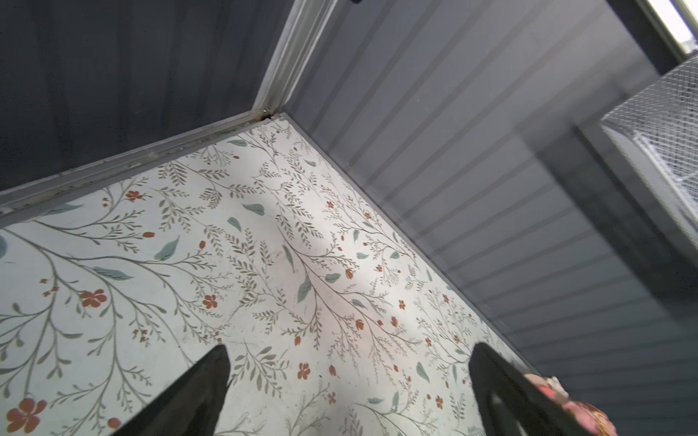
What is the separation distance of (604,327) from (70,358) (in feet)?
2.740

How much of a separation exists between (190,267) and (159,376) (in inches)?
3.78

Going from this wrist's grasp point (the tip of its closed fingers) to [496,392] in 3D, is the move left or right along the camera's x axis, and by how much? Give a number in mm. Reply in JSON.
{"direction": "right", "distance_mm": 47}

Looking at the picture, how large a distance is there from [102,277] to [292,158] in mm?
304

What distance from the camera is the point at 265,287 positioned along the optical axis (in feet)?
0.998

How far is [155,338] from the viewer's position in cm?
22.1

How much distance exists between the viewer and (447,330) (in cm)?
47.7

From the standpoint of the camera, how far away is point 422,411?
35.1cm

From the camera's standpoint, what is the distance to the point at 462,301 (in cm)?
55.9

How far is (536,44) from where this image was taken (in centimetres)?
35.0

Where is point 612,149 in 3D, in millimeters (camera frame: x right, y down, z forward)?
(404, -100, 375)

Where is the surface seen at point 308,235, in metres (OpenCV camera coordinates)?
(-0.065, 0.025, 0.388)

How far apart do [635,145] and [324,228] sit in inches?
16.30

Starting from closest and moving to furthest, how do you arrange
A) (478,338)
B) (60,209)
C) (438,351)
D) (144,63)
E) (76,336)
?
1. (76,336)
2. (60,209)
3. (144,63)
4. (438,351)
5. (478,338)

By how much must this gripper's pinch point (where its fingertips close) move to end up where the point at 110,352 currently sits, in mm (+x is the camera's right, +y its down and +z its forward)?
(-196, 53, 106)

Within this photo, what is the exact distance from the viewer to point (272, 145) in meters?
0.443

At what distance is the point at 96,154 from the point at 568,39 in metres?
0.632

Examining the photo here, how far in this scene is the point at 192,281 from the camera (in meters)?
0.262

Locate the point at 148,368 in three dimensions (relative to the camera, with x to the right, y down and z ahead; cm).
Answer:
(-17.3, 12.0, 20.9)

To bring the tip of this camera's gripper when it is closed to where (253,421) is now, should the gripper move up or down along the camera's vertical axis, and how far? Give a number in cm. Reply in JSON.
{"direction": "down", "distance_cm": 13.0}

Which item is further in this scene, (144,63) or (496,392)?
(144,63)

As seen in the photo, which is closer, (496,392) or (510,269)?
(496,392)

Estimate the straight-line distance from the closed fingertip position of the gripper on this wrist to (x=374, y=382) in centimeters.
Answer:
28.4

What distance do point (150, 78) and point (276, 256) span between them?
249 mm

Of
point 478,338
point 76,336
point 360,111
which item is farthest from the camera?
point 478,338

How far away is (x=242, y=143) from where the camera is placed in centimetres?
40.2

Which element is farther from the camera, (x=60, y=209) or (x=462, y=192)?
(x=462, y=192)
